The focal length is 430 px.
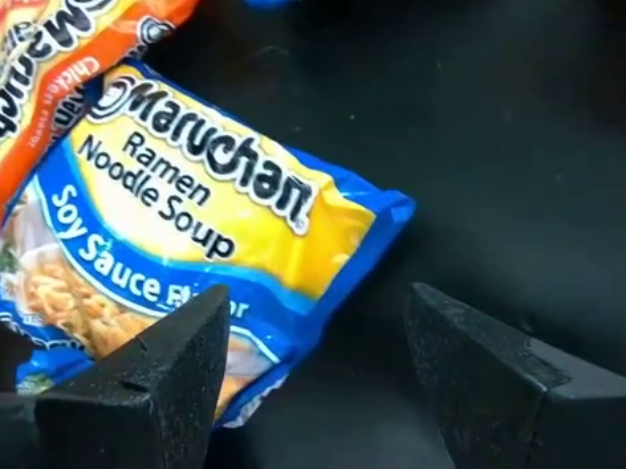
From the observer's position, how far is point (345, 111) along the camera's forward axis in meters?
0.17

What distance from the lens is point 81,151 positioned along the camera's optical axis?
14.9cm

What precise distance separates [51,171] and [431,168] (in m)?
0.14

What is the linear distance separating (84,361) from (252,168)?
0.09m

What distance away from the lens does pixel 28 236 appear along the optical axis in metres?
0.15

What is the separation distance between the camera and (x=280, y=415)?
156 mm

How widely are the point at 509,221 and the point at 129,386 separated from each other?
0.12 m

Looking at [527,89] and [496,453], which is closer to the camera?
[496,453]

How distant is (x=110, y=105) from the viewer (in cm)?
15.1

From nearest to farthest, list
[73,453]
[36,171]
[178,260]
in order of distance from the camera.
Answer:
[73,453]
[178,260]
[36,171]

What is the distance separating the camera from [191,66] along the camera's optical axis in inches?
7.53

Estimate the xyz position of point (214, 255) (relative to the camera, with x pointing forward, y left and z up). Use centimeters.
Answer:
(13.3, 3.1, -0.6)

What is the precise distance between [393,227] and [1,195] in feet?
0.48

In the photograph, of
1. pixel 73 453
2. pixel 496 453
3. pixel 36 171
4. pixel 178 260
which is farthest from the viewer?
pixel 36 171

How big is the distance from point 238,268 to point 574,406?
94 millimetres

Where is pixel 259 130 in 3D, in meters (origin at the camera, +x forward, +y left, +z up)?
(0.176, 0.022, 0.042)

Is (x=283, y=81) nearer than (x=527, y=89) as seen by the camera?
No

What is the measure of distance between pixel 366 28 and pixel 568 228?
10.1 cm

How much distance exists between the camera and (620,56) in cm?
14.1

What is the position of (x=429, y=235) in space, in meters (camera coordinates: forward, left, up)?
(0.150, -0.039, 0.000)

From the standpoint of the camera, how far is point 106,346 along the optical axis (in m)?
0.14

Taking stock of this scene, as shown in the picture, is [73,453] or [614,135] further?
[614,135]

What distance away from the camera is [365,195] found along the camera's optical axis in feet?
0.42
